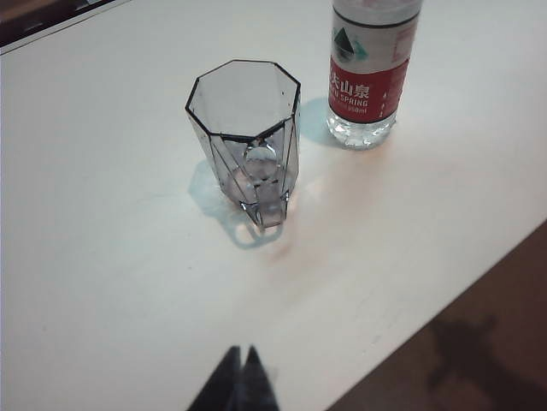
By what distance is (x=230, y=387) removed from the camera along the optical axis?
0.269 feet

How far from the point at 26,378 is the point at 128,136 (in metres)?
0.228

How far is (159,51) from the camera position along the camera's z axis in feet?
1.540

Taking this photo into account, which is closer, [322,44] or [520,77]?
[520,77]

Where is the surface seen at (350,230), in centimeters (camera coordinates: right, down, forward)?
(5.8, 2.0, 31.9)

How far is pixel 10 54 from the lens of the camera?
1.596ft

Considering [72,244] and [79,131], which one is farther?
[79,131]

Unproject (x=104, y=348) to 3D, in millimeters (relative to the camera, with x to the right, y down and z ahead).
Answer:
(-127, 102, 281)

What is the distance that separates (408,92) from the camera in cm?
40.4

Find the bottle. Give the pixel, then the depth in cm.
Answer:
[367, 72], 29.3 cm

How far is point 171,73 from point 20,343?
1.006ft

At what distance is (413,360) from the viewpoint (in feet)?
0.869

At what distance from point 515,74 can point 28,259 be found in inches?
19.60

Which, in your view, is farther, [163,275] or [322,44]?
[322,44]

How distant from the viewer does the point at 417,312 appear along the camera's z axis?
0.279 metres

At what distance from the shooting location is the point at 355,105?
0.323m

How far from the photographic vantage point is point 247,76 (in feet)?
0.952

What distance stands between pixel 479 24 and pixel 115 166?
0.438 metres

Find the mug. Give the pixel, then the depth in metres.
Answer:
(246, 138), 0.245 metres
